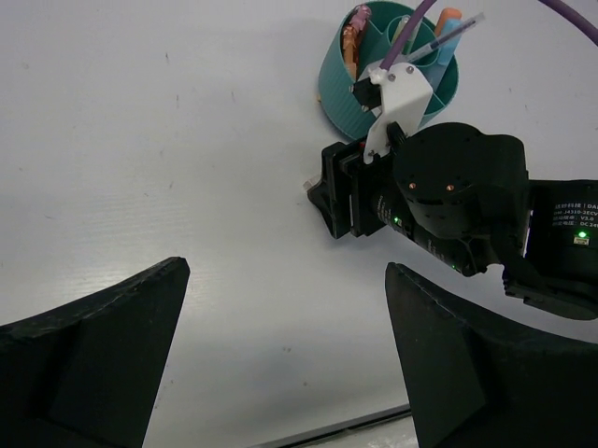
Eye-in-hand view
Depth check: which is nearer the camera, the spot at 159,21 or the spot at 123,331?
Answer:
spot at 123,331
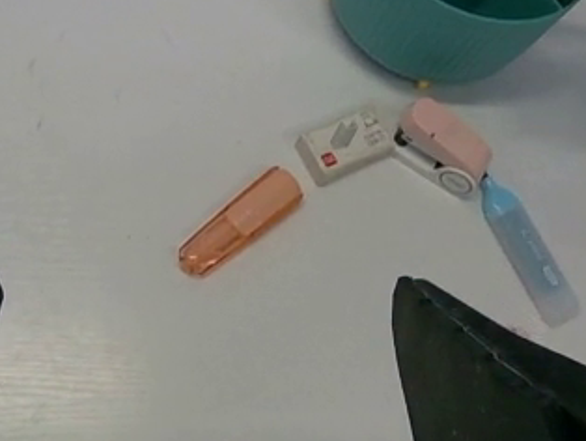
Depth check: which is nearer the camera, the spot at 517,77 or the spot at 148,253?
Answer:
spot at 148,253
